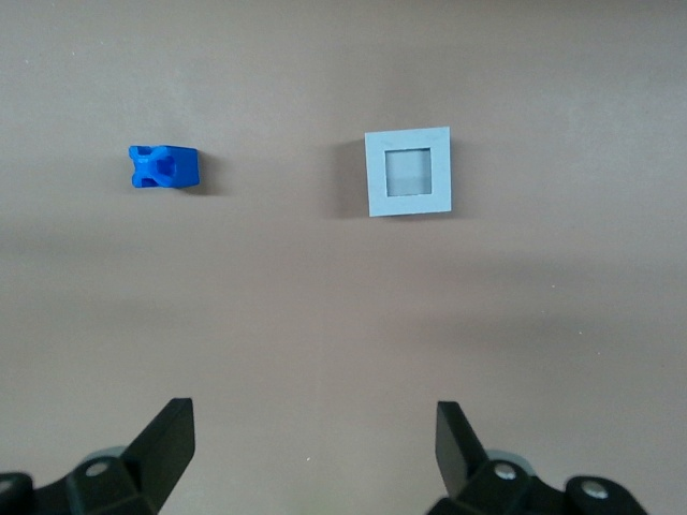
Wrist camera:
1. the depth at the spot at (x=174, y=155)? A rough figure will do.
approximately 47 centimetres
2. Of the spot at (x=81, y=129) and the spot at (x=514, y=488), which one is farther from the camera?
the spot at (x=81, y=129)
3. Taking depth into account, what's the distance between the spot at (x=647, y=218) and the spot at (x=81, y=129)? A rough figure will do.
approximately 73 centimetres
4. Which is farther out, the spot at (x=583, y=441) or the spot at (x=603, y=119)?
the spot at (x=583, y=441)
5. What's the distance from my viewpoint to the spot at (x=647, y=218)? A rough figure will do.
approximately 52 centimetres
